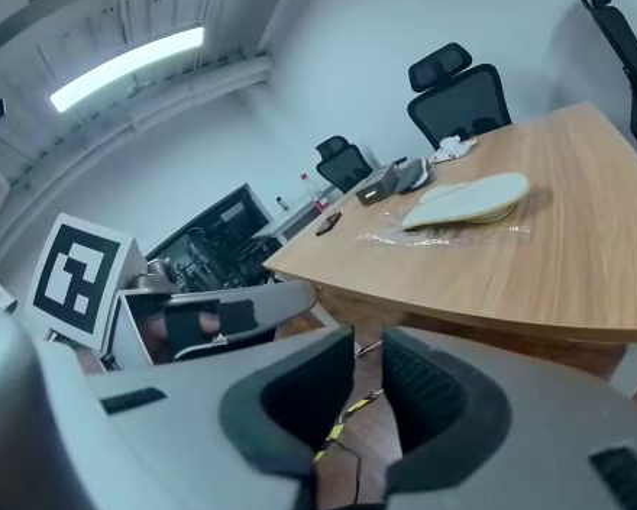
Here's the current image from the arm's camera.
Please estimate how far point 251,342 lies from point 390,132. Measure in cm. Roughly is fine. 207
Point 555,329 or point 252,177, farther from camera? point 252,177
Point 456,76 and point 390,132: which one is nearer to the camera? point 456,76
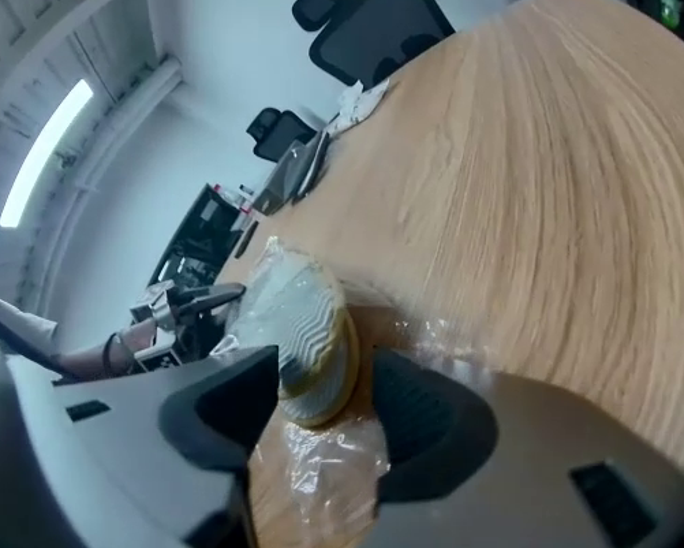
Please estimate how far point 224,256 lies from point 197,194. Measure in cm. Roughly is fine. 91
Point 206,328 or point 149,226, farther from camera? point 149,226
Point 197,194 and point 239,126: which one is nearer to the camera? point 239,126
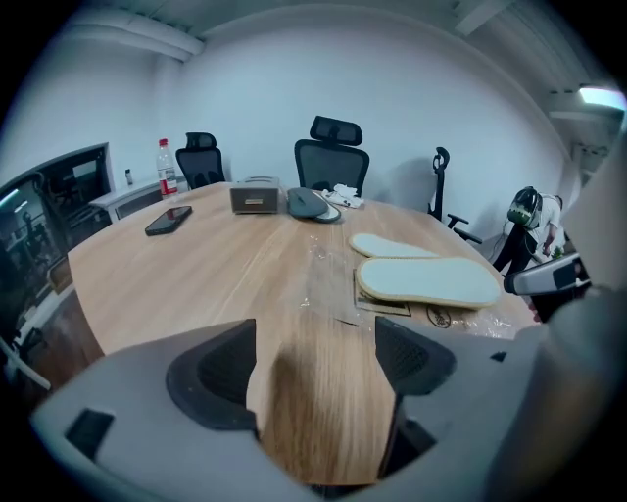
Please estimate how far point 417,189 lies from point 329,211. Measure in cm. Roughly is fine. 144
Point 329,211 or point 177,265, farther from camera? point 329,211
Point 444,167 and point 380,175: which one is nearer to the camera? point 444,167
